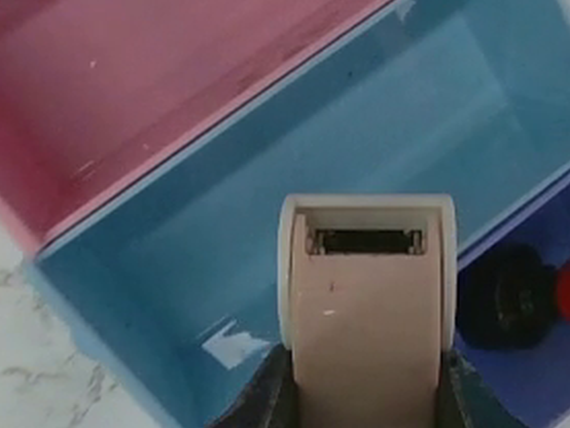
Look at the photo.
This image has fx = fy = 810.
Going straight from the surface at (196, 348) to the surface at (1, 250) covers 7.4 centimeters.
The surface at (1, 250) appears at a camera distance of 28.3 centimeters.
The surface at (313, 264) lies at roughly 13.2 centimeters from the camera.
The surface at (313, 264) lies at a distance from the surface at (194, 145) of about 9.2 centimeters.
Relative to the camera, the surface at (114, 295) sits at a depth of 27.0 centimeters.
